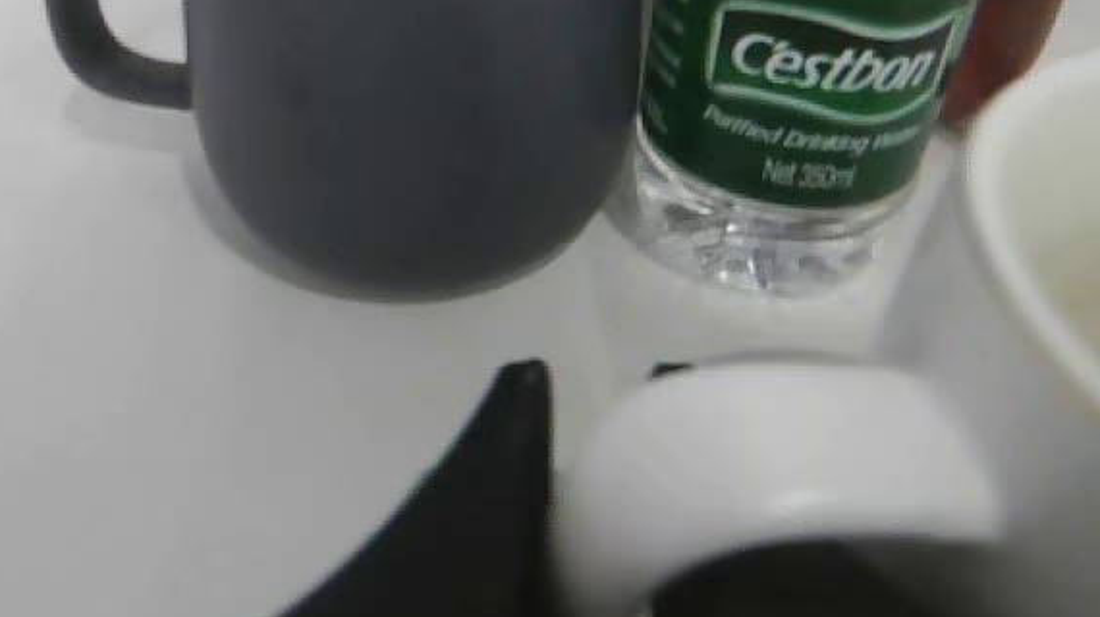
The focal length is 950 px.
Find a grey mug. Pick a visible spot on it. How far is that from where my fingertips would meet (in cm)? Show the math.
Where the fingertips would meet: pixel (593, 428), depth ≈ 12.0 cm
Grey mug: pixel (412, 18), depth ≈ 14.6 cm
Forward = object depth - fingertip depth = 14.6 - 12.0 = 2.6 cm
Right of the fingertips ≈ -2.7 cm
Down from the fingertips ≈ -5.6 cm
Total distance = √(forward² + right² + down²) = √(2.6² + (-2.7)² + (-5.6)²) = 6.7 cm
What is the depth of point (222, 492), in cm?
14.9
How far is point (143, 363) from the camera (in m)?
0.168
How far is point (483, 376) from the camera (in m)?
0.171
